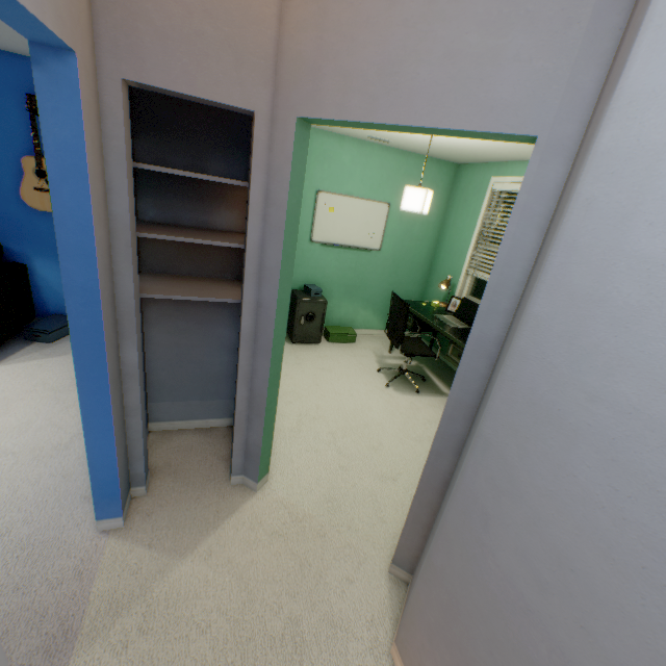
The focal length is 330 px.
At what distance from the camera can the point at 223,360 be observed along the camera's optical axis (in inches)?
96.3

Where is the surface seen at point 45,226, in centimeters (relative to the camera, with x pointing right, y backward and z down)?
(-291, -337, -108)

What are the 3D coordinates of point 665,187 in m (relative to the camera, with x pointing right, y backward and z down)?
(0.63, -0.63, -0.27)

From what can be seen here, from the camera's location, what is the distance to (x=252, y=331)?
1.79m

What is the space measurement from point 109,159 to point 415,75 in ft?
3.92

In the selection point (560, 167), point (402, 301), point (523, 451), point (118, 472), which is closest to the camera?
point (523, 451)

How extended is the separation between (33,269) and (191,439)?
108 inches

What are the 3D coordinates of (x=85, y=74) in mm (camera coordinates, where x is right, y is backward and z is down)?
(-821, -1106, -859)

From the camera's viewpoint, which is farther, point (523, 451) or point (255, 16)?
point (255, 16)

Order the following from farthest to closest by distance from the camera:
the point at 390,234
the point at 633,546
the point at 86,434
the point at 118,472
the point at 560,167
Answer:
the point at 390,234, the point at 118,472, the point at 86,434, the point at 560,167, the point at 633,546

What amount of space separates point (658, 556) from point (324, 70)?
5.56 feet

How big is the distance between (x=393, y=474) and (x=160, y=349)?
1.90 m

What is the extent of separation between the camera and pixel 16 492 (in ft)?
6.20

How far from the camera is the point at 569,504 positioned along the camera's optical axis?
2.55 feet

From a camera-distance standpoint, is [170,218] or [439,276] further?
[439,276]

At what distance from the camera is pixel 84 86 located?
110cm

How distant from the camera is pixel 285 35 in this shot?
1.31m

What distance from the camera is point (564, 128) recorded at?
101 centimetres

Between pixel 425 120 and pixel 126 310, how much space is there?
1.49 m

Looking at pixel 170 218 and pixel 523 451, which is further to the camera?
pixel 170 218

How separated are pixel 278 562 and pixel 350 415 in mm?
1464

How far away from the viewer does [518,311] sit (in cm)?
108

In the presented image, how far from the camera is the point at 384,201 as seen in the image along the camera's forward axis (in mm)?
4328
